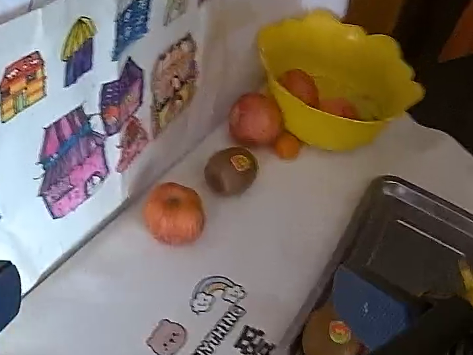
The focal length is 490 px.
Question: In this photo, which way must the yellow bowl near (355, 66) travel vertically to reach the kiwi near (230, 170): up or down?
Answer: down

Question: Is the kiwi over 3.2 centimeters wide? (Y/N)
Answer: Y

Question: When the yellow bowl near (355, 66) is moved to the kiwi, does it go right or left in the photo?
Answer: left

